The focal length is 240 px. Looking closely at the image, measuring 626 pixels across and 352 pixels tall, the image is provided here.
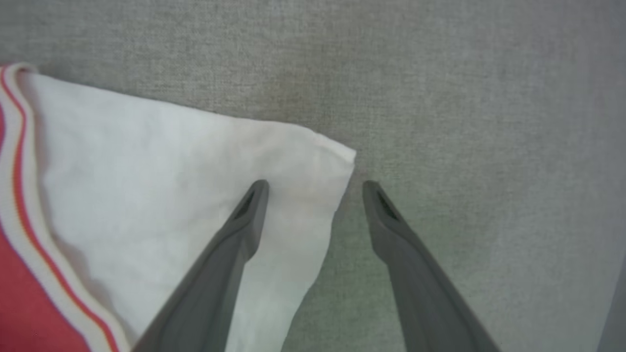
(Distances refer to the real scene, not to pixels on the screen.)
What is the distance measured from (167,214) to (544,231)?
0.668 ft

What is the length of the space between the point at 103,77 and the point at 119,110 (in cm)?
1.4

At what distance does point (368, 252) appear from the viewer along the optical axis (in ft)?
0.380

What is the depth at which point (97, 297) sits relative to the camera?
3.84 inches

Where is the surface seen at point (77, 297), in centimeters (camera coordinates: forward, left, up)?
(9.6, 10.0, -5.3)

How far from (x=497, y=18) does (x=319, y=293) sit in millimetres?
165

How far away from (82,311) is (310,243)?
4.06 inches

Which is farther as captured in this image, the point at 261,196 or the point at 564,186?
the point at 564,186

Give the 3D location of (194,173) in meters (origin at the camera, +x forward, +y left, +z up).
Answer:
(0.098, 0.049, 0.000)

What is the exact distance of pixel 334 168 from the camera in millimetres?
108

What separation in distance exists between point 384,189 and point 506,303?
0.366 ft

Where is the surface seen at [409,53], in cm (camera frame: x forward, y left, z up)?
(11.0, -4.5, 5.6)

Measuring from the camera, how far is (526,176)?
129 mm

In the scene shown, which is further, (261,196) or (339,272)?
(339,272)

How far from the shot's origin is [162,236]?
99 millimetres

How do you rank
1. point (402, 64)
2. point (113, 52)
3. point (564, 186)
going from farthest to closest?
point (564, 186)
point (402, 64)
point (113, 52)

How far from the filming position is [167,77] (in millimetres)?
94

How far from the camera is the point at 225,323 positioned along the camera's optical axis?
0.213 ft

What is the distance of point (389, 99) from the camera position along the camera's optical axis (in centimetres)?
11.0

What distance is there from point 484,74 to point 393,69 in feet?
0.167

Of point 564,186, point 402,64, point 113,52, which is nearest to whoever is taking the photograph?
point 113,52

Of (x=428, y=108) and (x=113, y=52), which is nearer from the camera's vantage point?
(x=113, y=52)

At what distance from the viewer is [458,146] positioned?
0.119 meters
